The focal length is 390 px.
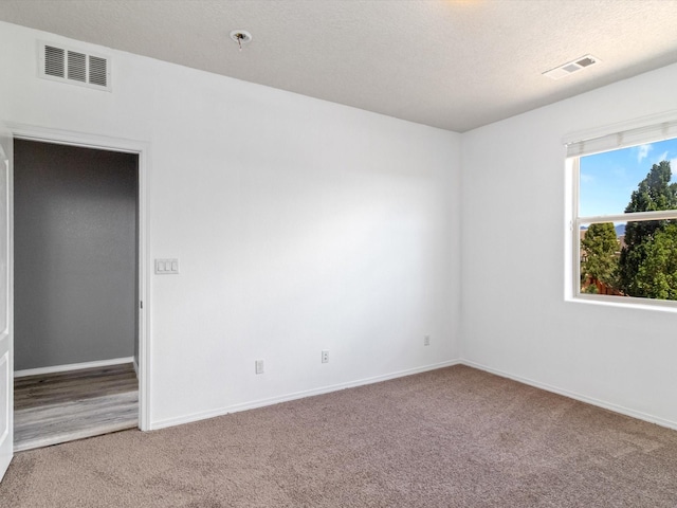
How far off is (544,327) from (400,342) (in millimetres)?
1406

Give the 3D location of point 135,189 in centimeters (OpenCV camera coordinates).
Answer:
(-242, -76, 464)

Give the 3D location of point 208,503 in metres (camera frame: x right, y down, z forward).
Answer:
(-0.67, 1.29, 2.01)

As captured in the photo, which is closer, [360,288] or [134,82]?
[134,82]

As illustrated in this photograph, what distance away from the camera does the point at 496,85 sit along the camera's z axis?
10.7 feet

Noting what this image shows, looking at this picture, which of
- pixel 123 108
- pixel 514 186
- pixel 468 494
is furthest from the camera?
pixel 514 186

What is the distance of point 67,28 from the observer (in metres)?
2.46

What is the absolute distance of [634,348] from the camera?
10.3ft

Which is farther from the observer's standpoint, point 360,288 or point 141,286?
point 360,288

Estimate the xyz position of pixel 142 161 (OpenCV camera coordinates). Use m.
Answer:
(-1.43, -0.68, 2.84)

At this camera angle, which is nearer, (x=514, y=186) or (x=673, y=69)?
(x=673, y=69)

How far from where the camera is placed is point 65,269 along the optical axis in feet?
14.3

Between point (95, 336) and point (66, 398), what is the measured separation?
3.84 feet

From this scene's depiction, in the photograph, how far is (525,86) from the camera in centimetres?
327

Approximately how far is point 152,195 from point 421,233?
2.74 m

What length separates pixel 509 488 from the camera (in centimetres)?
216

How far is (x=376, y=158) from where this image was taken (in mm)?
3975

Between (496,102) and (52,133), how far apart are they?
3574 mm

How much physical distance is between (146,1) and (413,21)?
1.54 m

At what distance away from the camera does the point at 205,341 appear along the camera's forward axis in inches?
120

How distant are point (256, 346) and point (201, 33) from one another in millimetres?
2343

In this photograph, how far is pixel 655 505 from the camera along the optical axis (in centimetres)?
202

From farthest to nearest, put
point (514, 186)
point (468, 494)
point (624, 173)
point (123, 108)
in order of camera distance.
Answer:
point (514, 186)
point (624, 173)
point (123, 108)
point (468, 494)
